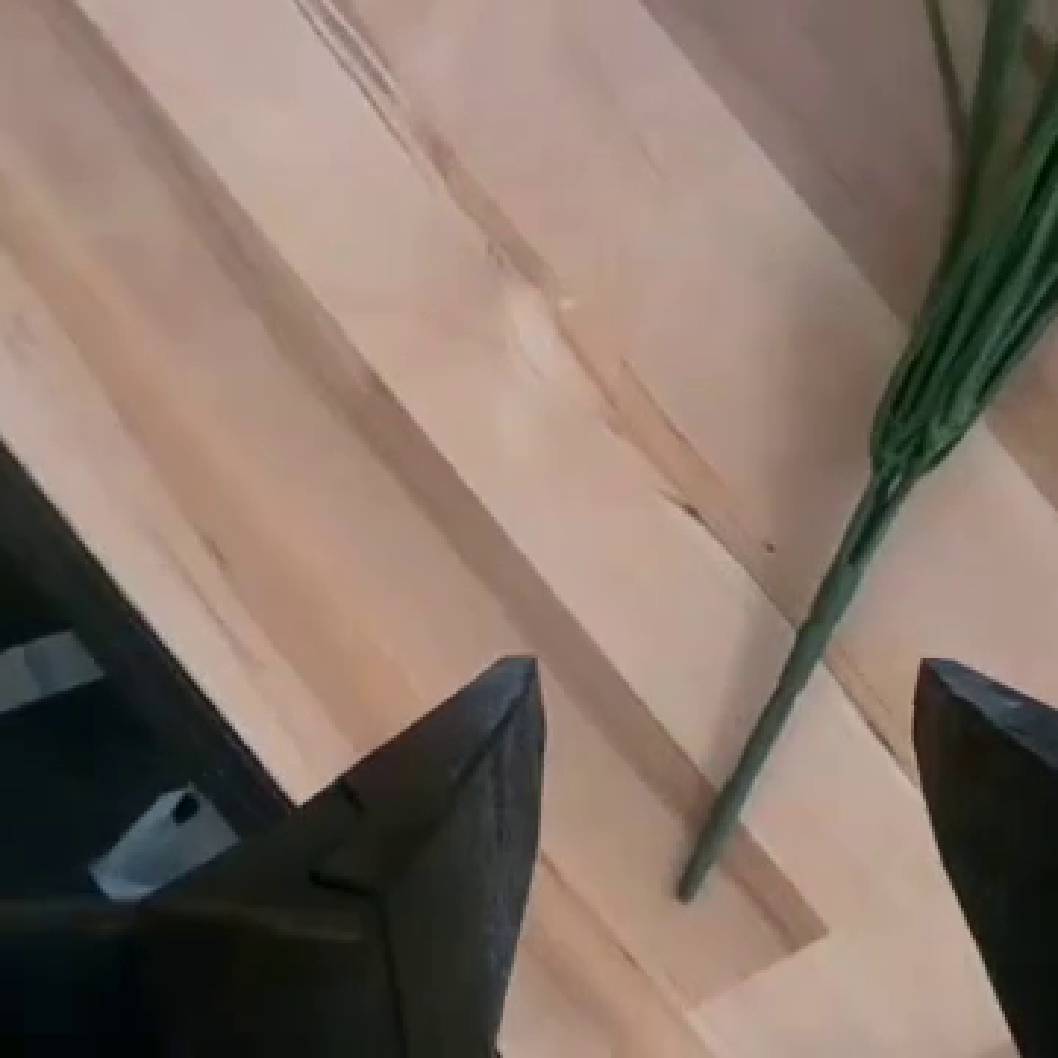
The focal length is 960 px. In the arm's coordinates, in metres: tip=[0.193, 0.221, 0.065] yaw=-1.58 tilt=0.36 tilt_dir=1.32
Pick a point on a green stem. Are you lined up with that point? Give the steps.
Green stem: pixel (886, 489)
Where the gripper would land: (846, 533)
Gap right in the image ≈ 0.007 m
Gap up in the image ≈ 0.009 m
Image right, in the arm's axes = (cos(yaw), sin(yaw)) = (cos(-1.58), sin(-1.58)) = (-0.009, -1.000)
Image up, in the arm's axes = (-sin(yaw), cos(yaw)) = (1.000, -0.009)
Move = gap right · image right + gap up · image up = 0.007 · (-0.009, -1.000) + 0.009 · (1.000, -0.009) = (0.009, -0.007) m
Goal = tip + move = (0.193, 0.221) + (0.009, -0.007) = (0.202, 0.214) m
Distance to move = √(0.009² + (-0.007)²) = 0.011 m
Lined up (within 0.02 m)? 0.011 < 0.02, so yes
